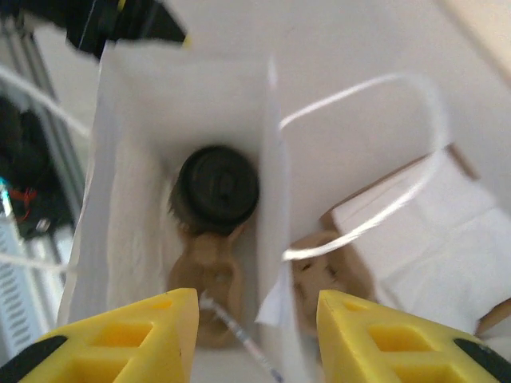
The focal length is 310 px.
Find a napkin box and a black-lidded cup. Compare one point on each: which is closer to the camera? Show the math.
Napkin box: at (447, 231), depth ~ 40.6 cm
Black-lidded cup: at (217, 187), depth ~ 30.7 cm
Depths: 30.7 < 40.6
Answer: black-lidded cup
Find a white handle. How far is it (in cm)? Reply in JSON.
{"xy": [438, 128], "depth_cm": 50.5}
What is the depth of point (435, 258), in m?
0.396
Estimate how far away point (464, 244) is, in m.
0.401
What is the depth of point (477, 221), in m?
0.409
